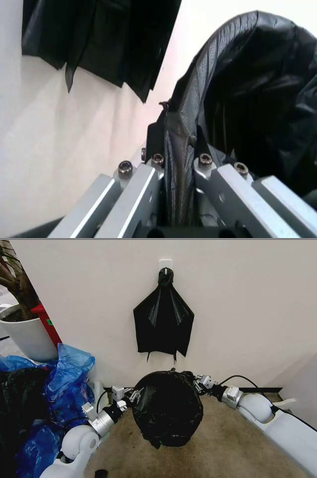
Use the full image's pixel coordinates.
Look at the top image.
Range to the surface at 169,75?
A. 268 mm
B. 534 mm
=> B.
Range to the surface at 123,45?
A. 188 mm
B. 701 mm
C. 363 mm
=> C.
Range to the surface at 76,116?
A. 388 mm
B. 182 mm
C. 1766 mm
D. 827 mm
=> A.
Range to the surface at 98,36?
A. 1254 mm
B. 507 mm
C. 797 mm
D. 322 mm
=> D.
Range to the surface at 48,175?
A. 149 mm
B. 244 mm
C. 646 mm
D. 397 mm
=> D.
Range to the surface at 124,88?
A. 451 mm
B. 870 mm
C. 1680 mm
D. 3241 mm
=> A.
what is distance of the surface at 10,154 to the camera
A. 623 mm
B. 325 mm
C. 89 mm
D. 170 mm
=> B.
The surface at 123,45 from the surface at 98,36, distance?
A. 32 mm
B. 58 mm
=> B.
